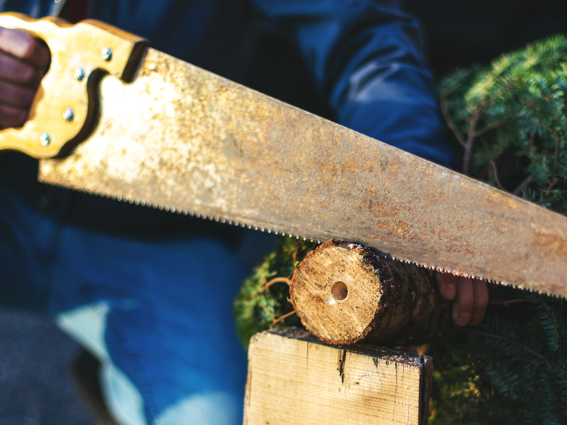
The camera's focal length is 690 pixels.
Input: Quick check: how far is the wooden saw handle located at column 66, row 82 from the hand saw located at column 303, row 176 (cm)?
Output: 23.1
